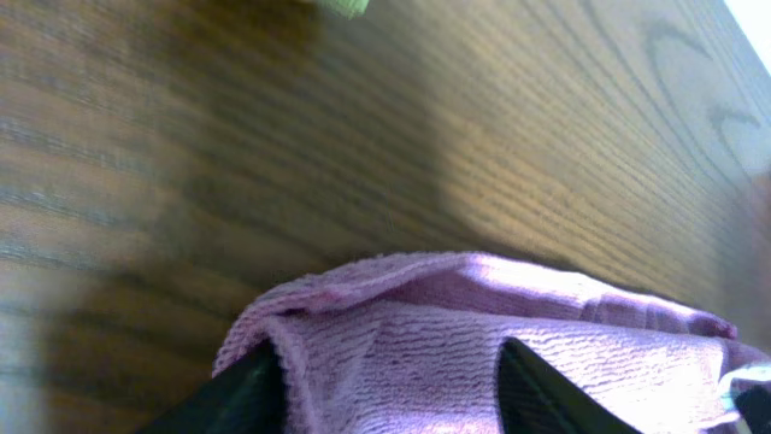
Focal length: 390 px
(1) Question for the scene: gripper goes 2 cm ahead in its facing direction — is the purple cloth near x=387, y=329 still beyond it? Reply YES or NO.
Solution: NO.
